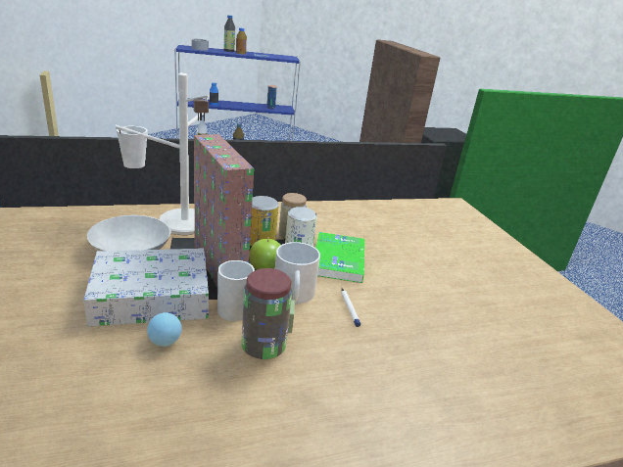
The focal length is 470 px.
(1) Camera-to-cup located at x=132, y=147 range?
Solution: 107.4 cm
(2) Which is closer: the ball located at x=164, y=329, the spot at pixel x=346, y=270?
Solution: the ball located at x=164, y=329
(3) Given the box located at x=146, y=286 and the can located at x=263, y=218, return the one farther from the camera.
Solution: the can
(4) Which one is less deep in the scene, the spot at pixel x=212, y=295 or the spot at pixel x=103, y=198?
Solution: the spot at pixel x=212, y=295
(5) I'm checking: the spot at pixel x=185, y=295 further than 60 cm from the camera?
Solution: yes
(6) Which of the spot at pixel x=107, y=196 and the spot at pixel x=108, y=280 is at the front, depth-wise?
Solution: the spot at pixel x=108, y=280
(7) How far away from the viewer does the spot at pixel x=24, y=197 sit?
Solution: 135.0 cm
